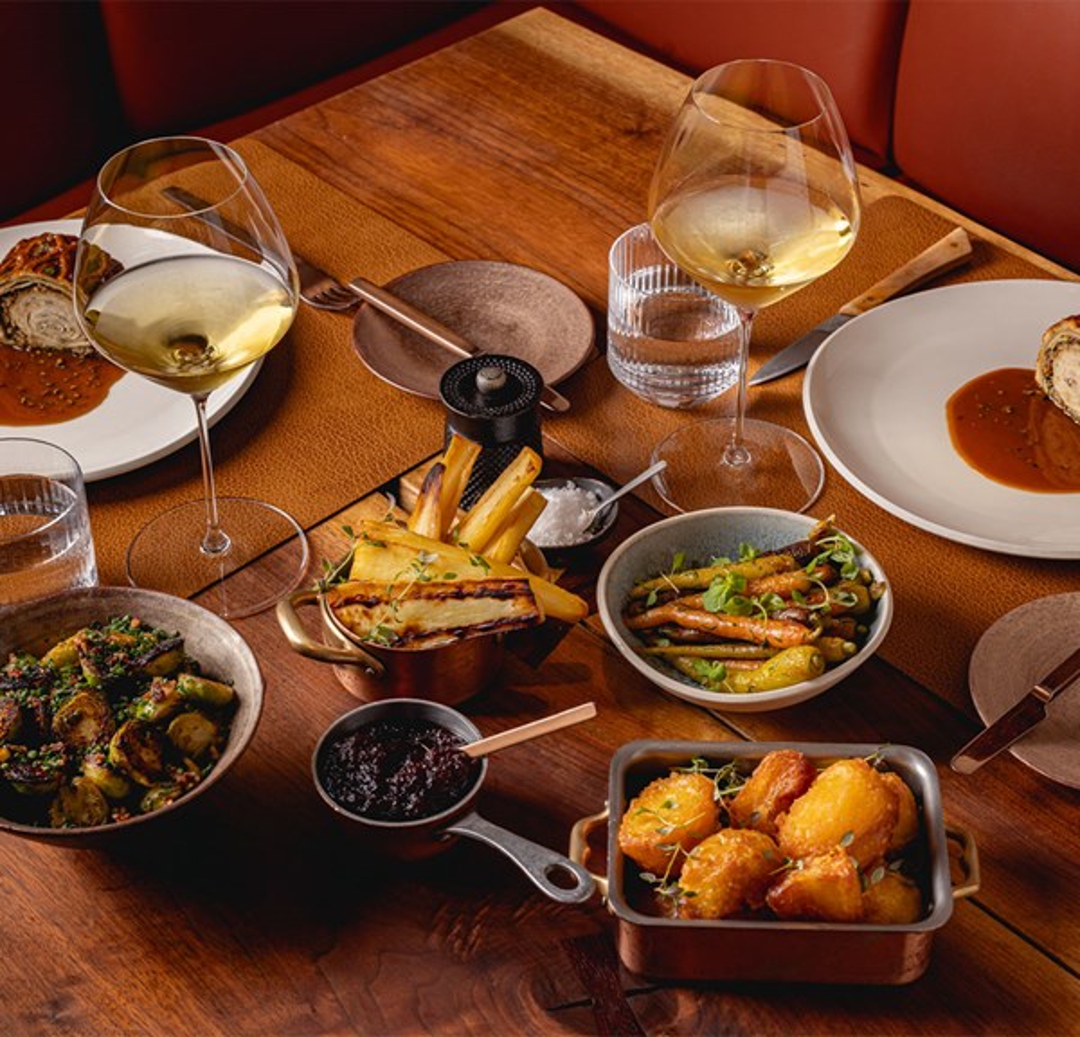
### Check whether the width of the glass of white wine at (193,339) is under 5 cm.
No

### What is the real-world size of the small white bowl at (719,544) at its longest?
Roughly 13.5 cm

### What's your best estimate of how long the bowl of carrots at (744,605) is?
Roughly 13.3 cm

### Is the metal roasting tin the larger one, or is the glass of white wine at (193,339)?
The glass of white wine

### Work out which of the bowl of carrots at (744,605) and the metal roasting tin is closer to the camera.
The metal roasting tin

